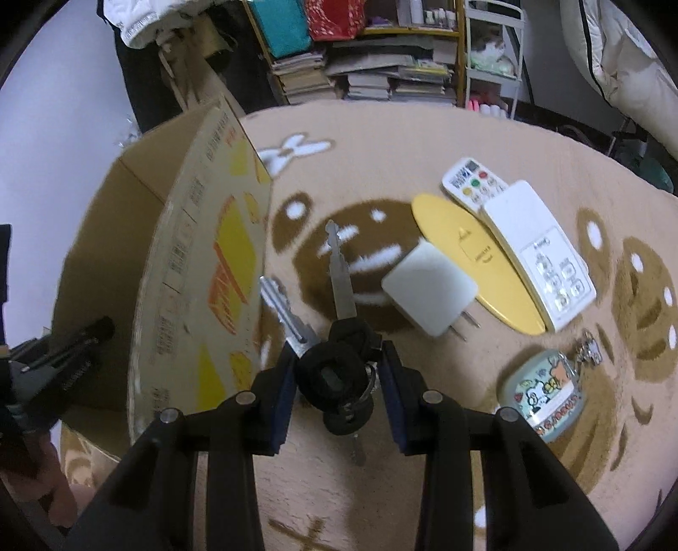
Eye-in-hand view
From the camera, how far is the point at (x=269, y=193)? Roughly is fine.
237 mm.
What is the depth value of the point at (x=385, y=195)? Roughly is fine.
212 mm.
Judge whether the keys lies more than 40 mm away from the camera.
Yes.
